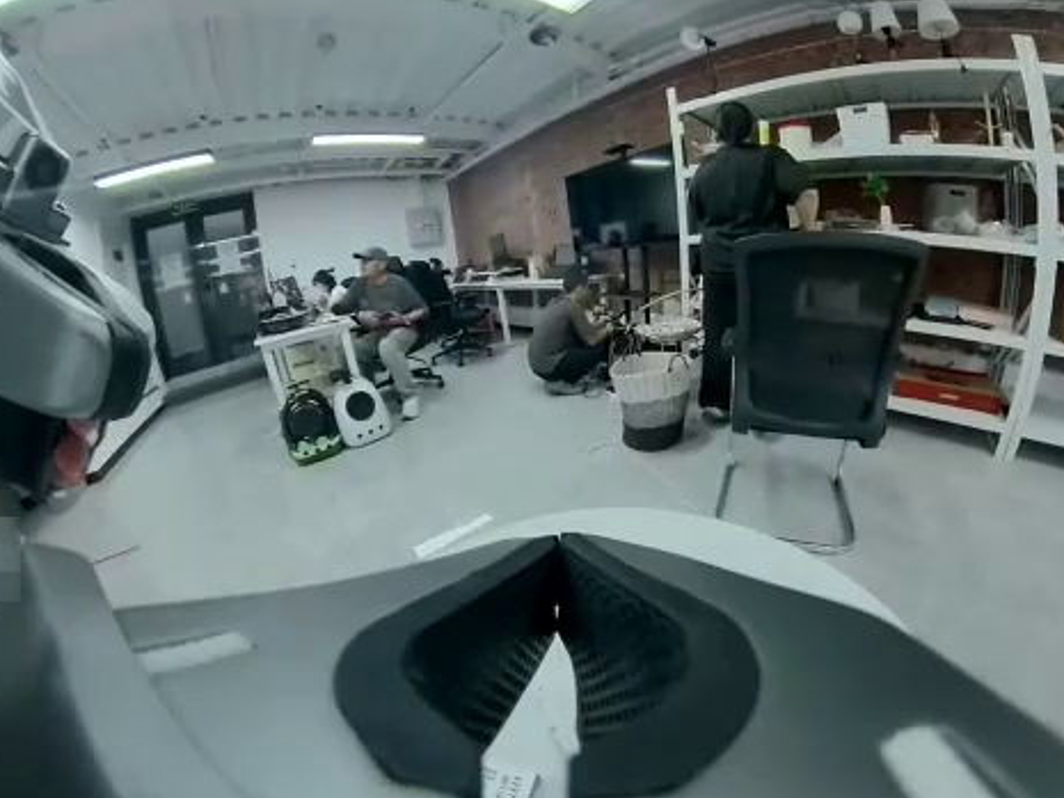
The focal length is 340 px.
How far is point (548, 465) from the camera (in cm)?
159.6
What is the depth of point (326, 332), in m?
1.824
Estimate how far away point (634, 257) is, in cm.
275.1
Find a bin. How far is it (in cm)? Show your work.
Position in the image: (650, 394)
Endpoints: (618, 401), (692, 401)
Apparent span = 692 − 618 = 74 px
Physical span ≈ 35.4 cm
Distance = focal length × physical span ÷ apparent span = 340 × 35.4 ÷ 74 = 162.6 cm
